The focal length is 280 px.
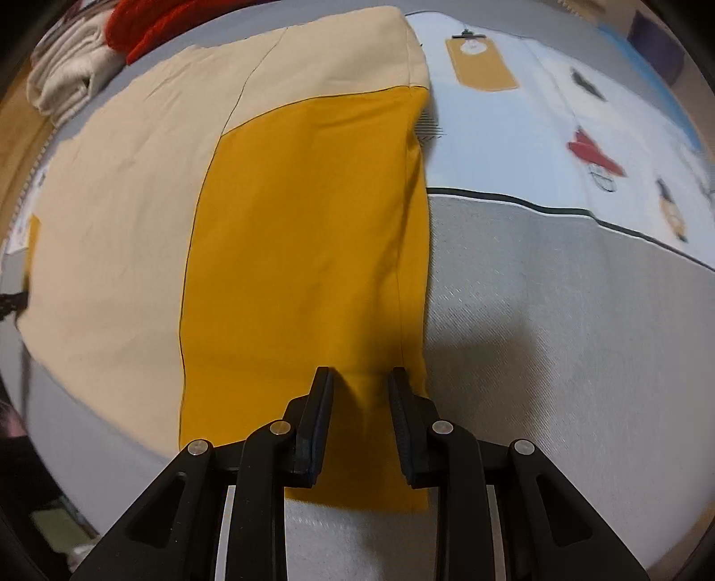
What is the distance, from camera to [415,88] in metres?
0.151

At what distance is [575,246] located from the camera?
0.142m

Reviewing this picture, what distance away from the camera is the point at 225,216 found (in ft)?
0.495

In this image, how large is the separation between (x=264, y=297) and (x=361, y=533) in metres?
0.143

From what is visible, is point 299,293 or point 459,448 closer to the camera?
point 459,448

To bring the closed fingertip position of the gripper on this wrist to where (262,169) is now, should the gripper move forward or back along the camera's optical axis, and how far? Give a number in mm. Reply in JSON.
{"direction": "forward", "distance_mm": 24}

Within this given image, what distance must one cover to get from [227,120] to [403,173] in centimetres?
17.1

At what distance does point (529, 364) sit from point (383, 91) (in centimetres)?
20.5

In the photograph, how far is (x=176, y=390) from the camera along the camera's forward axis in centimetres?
13.8

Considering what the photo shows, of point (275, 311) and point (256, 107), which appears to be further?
point (256, 107)

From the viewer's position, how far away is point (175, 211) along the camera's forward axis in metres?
0.167

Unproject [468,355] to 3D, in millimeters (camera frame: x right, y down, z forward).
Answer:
(57, 27, 136)

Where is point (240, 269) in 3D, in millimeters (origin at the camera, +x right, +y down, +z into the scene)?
(-65, -19, 141)

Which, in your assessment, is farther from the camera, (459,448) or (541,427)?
(541,427)

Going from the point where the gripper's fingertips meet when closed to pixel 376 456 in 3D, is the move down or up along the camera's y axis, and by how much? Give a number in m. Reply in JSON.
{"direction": "down", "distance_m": 0.033}

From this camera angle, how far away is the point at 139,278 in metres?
0.160

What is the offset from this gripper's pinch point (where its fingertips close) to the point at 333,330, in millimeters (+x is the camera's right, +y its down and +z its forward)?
(-13, -25, -4)

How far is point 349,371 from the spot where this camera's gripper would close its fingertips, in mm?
13

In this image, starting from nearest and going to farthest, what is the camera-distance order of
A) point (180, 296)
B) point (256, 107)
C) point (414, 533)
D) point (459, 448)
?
point (459, 448) < point (414, 533) < point (180, 296) < point (256, 107)

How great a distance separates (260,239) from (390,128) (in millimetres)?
103

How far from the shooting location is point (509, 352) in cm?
13.4

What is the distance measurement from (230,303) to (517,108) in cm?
27.0

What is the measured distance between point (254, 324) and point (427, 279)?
0.308ft

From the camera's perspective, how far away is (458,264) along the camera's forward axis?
0.480ft

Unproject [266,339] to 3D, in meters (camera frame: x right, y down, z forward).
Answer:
(-0.046, 0.017, 0.130)

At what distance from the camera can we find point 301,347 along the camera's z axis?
0.415 feet

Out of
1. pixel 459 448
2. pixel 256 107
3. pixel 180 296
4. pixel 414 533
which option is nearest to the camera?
pixel 459 448
